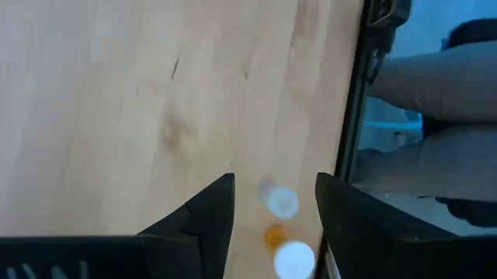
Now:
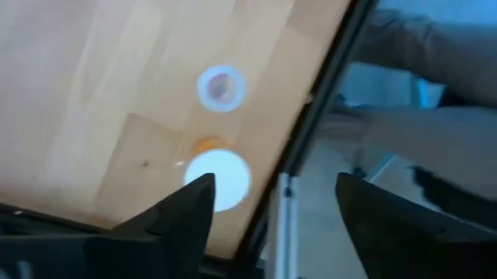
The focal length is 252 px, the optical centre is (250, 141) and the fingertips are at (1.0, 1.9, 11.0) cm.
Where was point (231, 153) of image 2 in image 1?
[300, 243]
